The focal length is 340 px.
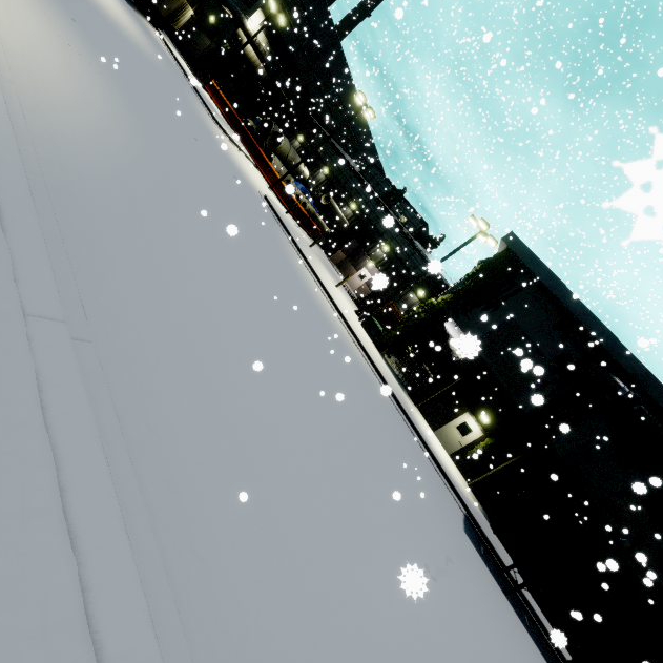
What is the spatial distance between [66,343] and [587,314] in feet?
71.6

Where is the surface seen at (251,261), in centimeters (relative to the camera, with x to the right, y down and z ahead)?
(-258, -228, 1082)

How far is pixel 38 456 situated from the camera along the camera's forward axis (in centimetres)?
230

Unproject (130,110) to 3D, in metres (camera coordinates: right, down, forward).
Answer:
(-5.85, -6.42, 9.73)

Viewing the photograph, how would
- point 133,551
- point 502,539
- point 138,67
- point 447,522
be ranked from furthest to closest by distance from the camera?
point 138,67
point 502,539
point 447,522
point 133,551

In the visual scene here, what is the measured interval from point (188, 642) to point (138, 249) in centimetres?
518

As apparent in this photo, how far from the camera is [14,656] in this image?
5.56 ft

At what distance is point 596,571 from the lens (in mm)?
11365

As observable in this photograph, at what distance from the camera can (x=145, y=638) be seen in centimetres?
216

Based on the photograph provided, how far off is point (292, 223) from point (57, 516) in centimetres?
2547

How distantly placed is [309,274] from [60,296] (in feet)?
52.4

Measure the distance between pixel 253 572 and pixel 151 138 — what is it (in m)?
11.3

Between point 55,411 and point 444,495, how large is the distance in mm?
14468

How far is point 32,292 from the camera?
300 cm

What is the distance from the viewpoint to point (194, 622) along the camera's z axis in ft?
9.08

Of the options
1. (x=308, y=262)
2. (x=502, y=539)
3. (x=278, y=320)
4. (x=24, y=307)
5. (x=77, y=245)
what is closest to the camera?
(x=24, y=307)

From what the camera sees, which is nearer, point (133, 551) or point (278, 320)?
point (133, 551)

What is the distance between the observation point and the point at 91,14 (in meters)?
13.1

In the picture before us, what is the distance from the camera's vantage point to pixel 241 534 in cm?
374

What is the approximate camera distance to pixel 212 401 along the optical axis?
186 inches

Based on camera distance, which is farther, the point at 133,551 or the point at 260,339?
the point at 260,339

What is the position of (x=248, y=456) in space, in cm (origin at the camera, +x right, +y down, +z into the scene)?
(-116, 173, 466)

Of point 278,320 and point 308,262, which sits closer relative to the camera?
point 278,320
